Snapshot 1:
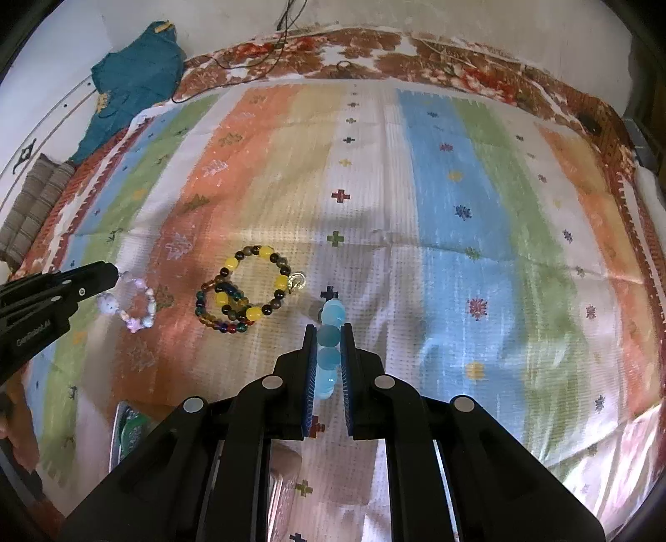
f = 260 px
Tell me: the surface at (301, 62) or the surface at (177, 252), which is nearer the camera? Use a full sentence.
Of the surface at (301, 62) and the surface at (177, 252), nearest the camera position is the surface at (177, 252).
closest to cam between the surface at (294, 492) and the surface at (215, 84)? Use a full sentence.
Depth-wise, of the surface at (294, 492) and the surface at (215, 84), the nearer is the surface at (294, 492).
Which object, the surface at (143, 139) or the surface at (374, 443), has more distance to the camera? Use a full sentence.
Of the surface at (143, 139) and the surface at (374, 443), the more distant from the viewpoint is the surface at (143, 139).
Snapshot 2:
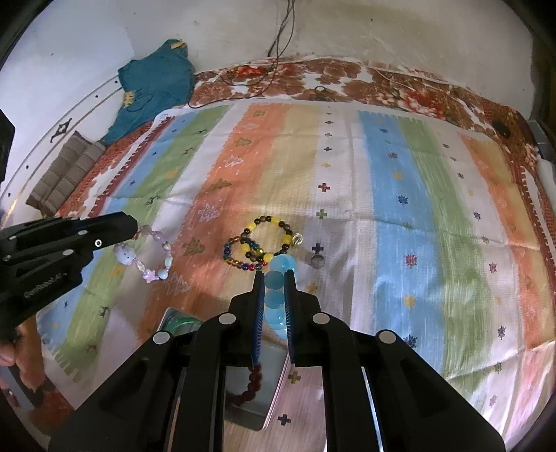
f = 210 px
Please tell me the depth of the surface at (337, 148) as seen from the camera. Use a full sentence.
From where the picture was taken, the surface at (337, 148) is about 16.2 inches away.
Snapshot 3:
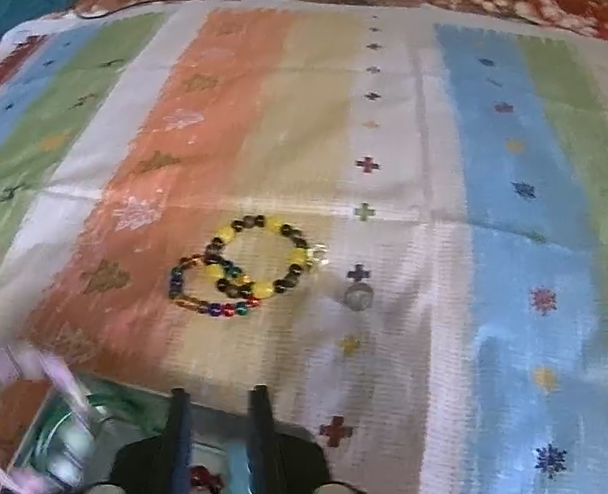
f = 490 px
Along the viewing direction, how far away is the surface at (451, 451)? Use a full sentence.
The depth at the surface at (451, 451) is 10.1 inches.
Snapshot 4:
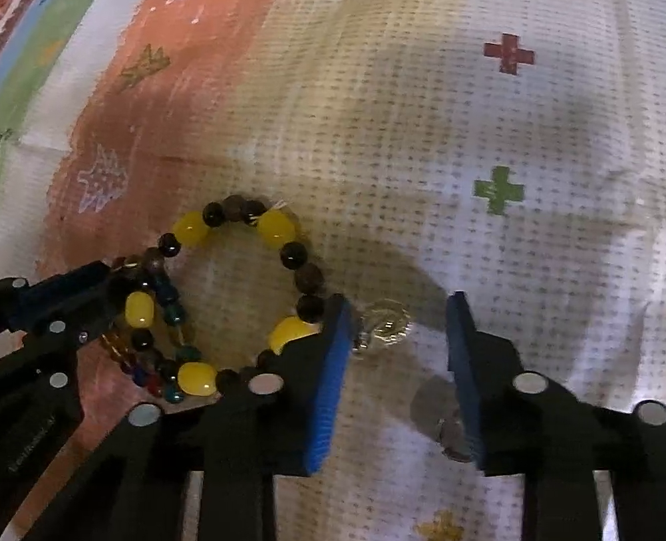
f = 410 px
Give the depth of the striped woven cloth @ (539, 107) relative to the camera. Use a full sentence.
Looking through the camera, the striped woven cloth @ (539, 107) is about 4.8 inches away.
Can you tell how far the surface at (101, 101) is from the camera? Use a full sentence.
From where the picture was taken, the surface at (101, 101) is about 7.7 inches away.
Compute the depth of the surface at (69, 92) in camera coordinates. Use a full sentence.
The range from the camera to the surface at (69, 92) is 8.2 inches.
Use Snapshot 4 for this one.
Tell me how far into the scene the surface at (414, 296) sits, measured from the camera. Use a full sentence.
The z-distance from the camera to the surface at (414, 296) is 4.9 inches.
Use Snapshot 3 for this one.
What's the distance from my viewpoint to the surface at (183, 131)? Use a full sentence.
Measured from the camera, the surface at (183, 131) is 18.3 inches away.
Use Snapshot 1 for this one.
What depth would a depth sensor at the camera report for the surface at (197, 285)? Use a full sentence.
From the lens, the surface at (197, 285) is about 9.6 inches away.
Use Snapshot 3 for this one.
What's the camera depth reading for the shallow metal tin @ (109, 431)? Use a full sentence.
The shallow metal tin @ (109, 431) has a depth from the camera of 8.9 inches.
